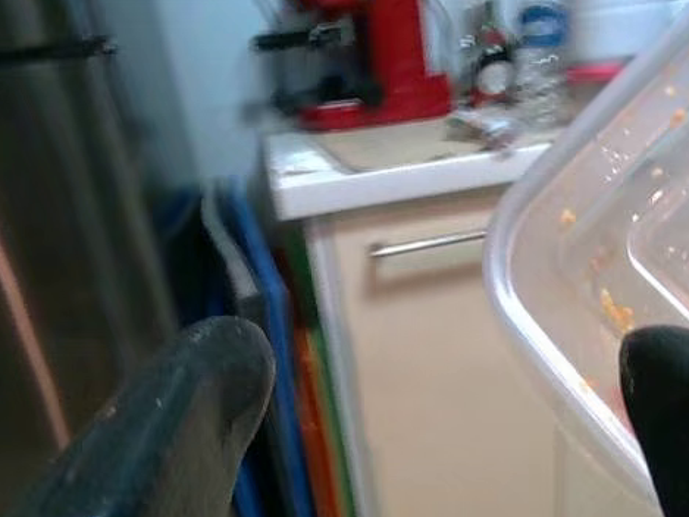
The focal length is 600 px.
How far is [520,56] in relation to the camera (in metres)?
0.728

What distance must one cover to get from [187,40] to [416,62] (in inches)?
16.00

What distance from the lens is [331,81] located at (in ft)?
3.466

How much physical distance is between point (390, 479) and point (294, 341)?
0.827 ft

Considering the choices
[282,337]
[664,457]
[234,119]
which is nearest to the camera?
[664,457]

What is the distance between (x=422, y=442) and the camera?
767 mm

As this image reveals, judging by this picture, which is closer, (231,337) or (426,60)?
(231,337)

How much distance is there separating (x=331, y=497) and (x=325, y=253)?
1.011 feet

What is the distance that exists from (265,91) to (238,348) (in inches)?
42.89

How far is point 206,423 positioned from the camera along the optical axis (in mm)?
76

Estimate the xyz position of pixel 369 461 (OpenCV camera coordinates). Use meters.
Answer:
(0.033, 0.266, 0.763)

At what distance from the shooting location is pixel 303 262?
0.683 metres

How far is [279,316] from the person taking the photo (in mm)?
601

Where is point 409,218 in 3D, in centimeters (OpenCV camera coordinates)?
(7.3, -4.4, 65.8)

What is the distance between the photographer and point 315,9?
3.097ft

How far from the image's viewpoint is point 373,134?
2.836 ft

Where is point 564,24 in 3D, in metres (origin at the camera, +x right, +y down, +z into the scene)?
(0.266, -0.282, 0.711)

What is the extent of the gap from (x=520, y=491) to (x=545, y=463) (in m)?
0.055

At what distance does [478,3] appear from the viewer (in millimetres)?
1067

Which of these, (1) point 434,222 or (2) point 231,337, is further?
(1) point 434,222

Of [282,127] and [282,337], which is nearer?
[282,337]

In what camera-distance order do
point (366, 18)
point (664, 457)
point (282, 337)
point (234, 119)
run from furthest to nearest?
point (234, 119) > point (366, 18) > point (282, 337) > point (664, 457)

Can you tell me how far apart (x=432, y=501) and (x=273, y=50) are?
2.449ft
